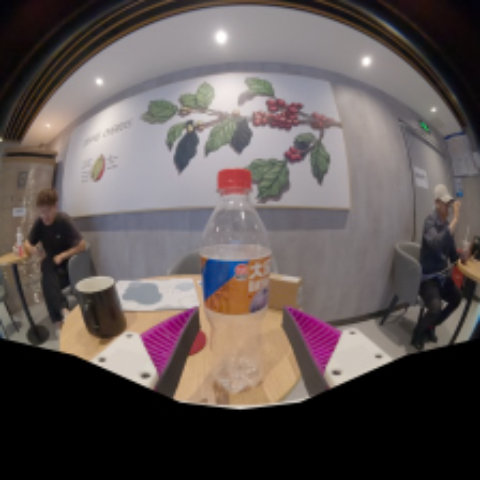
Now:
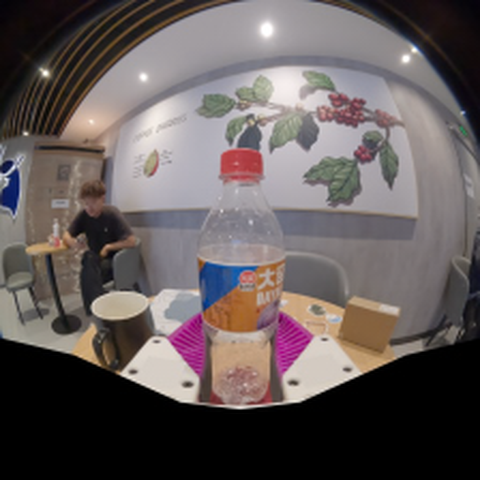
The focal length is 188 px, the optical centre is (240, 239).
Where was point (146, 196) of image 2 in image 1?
[93, 200]
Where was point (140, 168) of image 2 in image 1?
[88, 172]
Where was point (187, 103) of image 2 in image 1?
[134, 109]
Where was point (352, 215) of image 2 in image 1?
[281, 209]
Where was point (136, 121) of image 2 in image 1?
[86, 125]
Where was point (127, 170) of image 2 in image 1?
[76, 175]
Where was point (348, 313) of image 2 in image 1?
hidden
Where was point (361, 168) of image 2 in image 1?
[290, 167]
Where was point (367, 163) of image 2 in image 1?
[296, 163]
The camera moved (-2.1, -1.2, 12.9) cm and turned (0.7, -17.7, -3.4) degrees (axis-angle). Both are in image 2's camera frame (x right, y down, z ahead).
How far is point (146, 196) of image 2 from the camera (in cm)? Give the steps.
Same point in image 1: (93, 200)
Lens distortion: too large to triangulate
Estimated depth ~ 162.3 cm
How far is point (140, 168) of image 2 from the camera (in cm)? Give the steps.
Same point in image 1: (88, 172)
Lens distortion: too large to triangulate
Estimated depth ~ 162.5 cm
